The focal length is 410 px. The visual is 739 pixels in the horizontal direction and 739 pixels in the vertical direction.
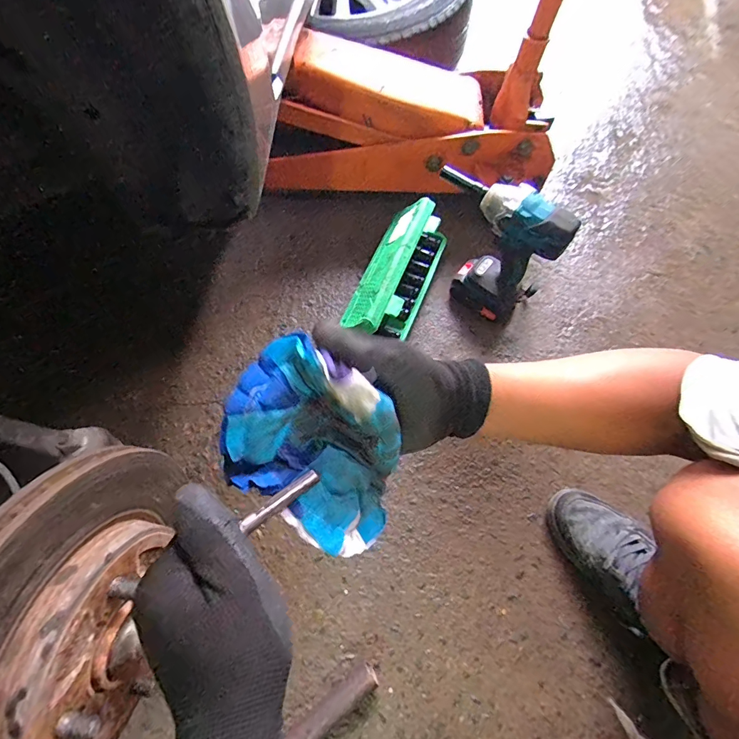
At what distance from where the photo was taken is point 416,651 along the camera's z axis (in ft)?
1.798

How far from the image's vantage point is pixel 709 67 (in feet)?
3.485

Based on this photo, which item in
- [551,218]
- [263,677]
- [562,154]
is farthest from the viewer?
[562,154]

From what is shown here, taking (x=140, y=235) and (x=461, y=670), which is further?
(x=140, y=235)

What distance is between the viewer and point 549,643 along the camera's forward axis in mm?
554

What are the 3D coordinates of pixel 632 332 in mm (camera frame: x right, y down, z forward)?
(469, -65, 732)

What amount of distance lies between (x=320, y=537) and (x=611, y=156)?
3.450 ft

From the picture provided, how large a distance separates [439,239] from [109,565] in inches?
27.11

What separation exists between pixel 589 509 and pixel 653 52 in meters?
1.218

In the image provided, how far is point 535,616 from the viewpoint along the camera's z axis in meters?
0.565

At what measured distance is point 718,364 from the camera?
0.318 meters

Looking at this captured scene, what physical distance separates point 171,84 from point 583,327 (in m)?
0.745

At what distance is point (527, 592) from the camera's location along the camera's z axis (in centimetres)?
57.6

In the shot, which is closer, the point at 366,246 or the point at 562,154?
the point at 366,246

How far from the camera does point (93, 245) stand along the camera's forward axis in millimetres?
625

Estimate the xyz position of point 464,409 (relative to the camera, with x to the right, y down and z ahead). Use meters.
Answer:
(0.070, 0.029, 0.304)

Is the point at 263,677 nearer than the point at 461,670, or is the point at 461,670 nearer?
the point at 263,677

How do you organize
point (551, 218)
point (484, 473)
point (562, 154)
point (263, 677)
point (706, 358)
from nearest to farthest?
1. point (263, 677)
2. point (706, 358)
3. point (551, 218)
4. point (484, 473)
5. point (562, 154)

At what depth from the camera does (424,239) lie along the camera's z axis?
0.765 meters

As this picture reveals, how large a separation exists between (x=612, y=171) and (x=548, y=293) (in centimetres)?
36.9

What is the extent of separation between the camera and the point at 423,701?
52.8 cm

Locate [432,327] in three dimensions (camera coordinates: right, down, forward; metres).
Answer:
(0.112, -0.074, 0.734)

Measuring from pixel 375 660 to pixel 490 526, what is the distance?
0.239 meters
